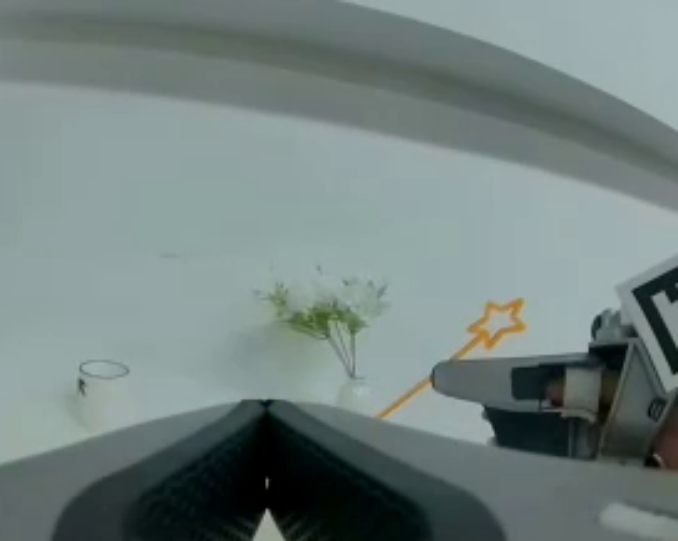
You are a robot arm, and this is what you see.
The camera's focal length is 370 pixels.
Say the depth of the star stick located at (497,326). It's about 31.9 in away.
Say the depth of the spot at (262,276). It's about 25.3 in away.
Say the depth of the spot at (259,361). It's about 25.6 in away.
Say the depth of the spot at (229,207). It's about 24.4 in away.
